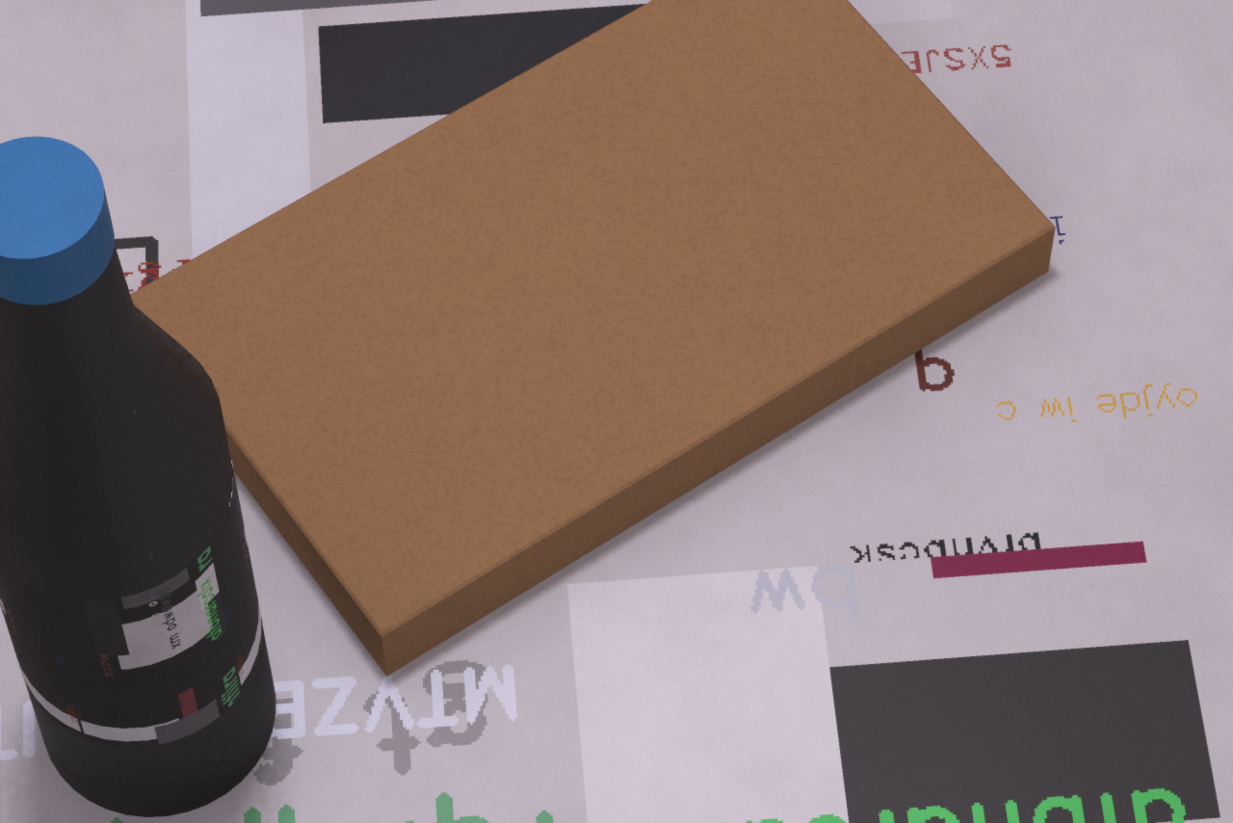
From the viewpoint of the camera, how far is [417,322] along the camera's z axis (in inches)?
38.64

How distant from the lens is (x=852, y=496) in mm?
980

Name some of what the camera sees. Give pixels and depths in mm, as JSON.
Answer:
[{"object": "box", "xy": [589, 300], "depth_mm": 985}]

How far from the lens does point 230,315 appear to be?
983 mm

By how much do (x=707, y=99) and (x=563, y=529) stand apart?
0.14m

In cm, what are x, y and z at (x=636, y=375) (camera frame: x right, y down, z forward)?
(0.5, -0.9, 97.2)

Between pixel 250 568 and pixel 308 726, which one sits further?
pixel 308 726

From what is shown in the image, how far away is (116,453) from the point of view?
0.80m

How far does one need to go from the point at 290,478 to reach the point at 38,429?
168mm

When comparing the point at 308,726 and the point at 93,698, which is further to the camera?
the point at 308,726

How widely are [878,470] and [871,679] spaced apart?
6.2 cm

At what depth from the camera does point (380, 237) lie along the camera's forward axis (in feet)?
3.27

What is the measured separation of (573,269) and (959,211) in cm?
10.5

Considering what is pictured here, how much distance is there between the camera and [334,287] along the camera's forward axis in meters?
0.99

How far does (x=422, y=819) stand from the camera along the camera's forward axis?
3.060 feet

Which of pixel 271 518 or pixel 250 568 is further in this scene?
pixel 271 518

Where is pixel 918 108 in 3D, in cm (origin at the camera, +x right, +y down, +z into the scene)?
(8.3, -8.3, 101.6)

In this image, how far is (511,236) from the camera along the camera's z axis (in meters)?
0.99
